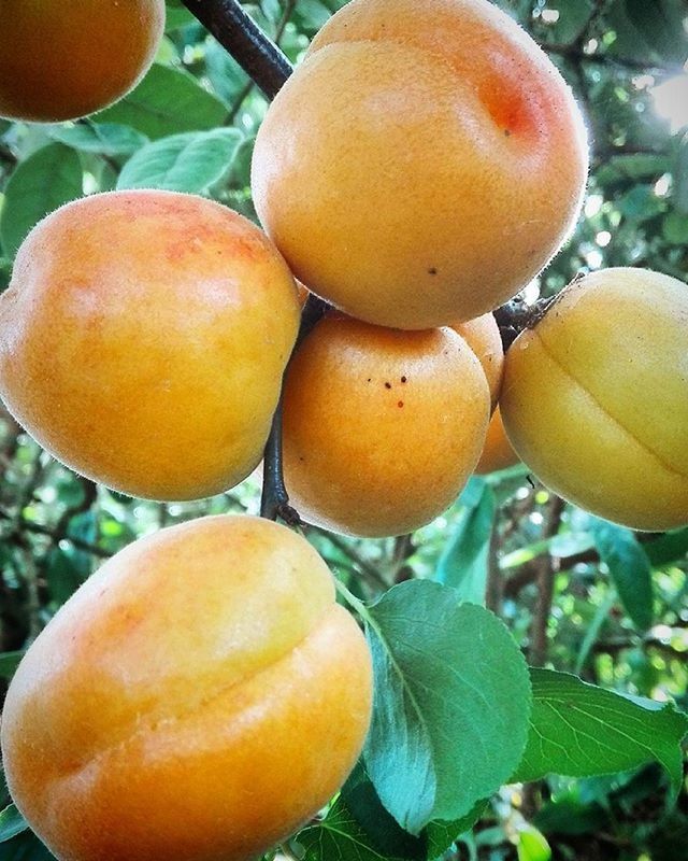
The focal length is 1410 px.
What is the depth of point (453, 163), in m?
0.263
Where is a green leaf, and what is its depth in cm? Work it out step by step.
Pixel: (441, 703)
Opposite edges: (439, 584), (443, 819)
Size in the image = √((443 − 439)² + (819 − 584)²) = 235 px
Real size ≈ 4.6 cm
Depth = focal length × real size / size in the image = 1410 × 4.6 / 235 = 27.6 cm
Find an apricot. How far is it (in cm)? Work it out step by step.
Pixel: (380, 425)
Opposite edges: (330, 528), (427, 330)
Size in the image = √((427 − 330)² + (528 − 330)²) = 220 px
Real size ≈ 4.5 cm
Depth = focal length × real size / size in the image = 1410 × 4.5 / 220 = 28.8 cm
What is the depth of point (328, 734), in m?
0.247
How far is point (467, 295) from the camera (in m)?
0.278
